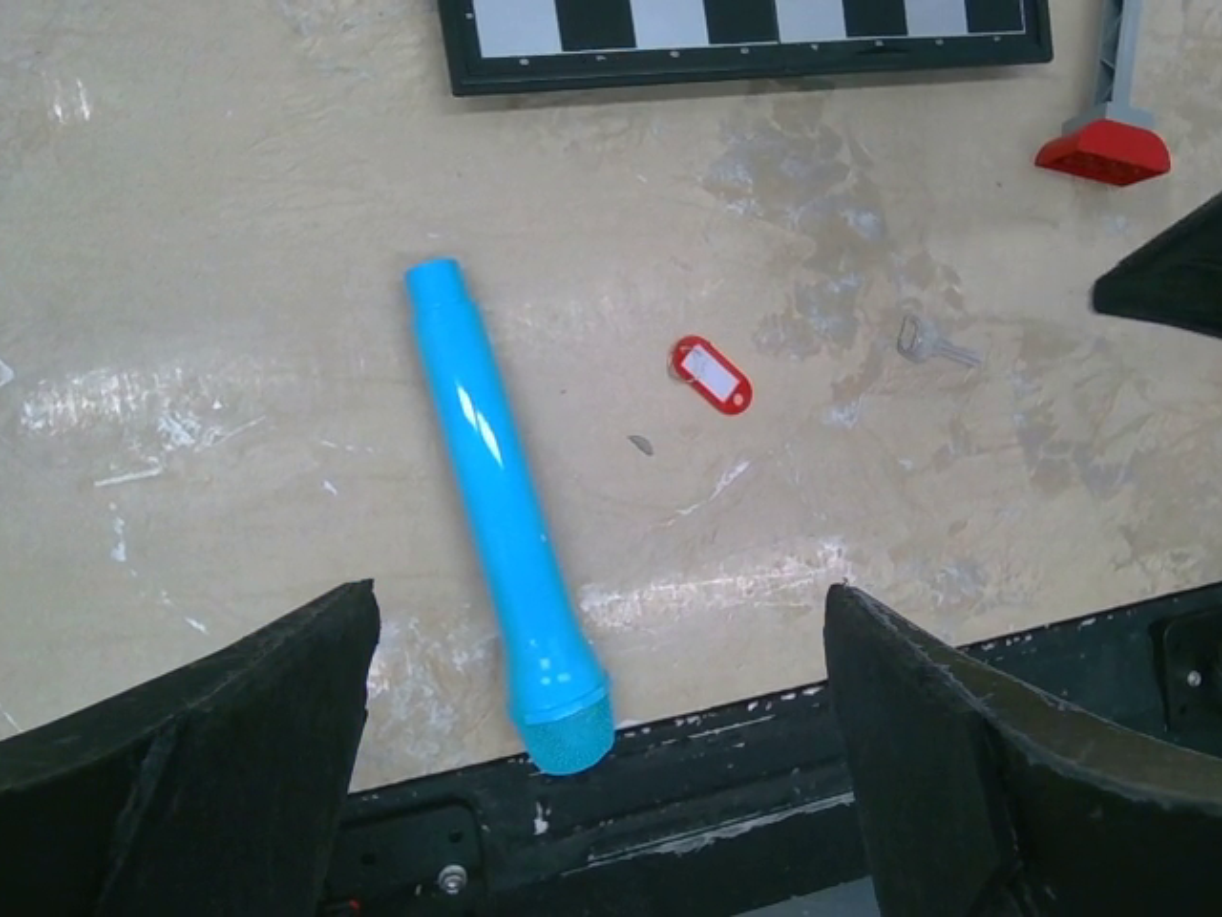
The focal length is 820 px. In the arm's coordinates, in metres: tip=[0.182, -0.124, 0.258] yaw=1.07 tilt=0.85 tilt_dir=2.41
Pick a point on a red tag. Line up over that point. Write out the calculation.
Red tag: pixel (701, 367)
Where the gripper would land: (496, 508)
Error right in the image ≈ 0.104 m
Error up in the image ≈ 0.067 m
Image right, in the arm's axes = (cos(yaw), sin(yaw)) = (cos(1.07), sin(1.07)) = (0.480, 0.877)
Image up, in the arm's axes = (-sin(yaw), cos(yaw)) = (-0.877, 0.480)
Move = error right · image right + error up · image up = 0.104 · (0.480, 0.877) + 0.067 · (-0.877, 0.480) = (-0.009, 0.123) m
Goal = tip + move = (0.182, -0.124) + (-0.009, 0.123) = (0.173, -0.001) m
Length of the move = √((-0.009)² + 0.123²) = 0.123 m
Lined up before moving (within 0.02 m)? 0.123 ≥ 0.02, so no
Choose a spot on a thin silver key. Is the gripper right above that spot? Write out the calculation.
Thin silver key: pixel (921, 342)
Where the gripper would land: (496, 508)
Error right in the image ≈ 0.231 m
Error up in the image ≈ 0.086 m
Image right, in the arm's axes = (cos(yaw), sin(yaw)) = (cos(1.07), sin(1.07)) = (0.480, 0.877)
Image up, in the arm's axes = (-sin(yaw), cos(yaw)) = (-0.877, 0.480)
Move = error right · image right + error up · image up = 0.231 · (0.480, 0.877) + 0.086 · (-0.877, 0.480) = (0.035, 0.244) m
Goal = tip + move = (0.182, -0.124) + (0.035, 0.244) = (0.217, 0.120) m
Length of the move = √(0.035² + 0.244²) = 0.246 m
Lined up (within 0.02 m)? 0.246 ≥ 0.02, so no
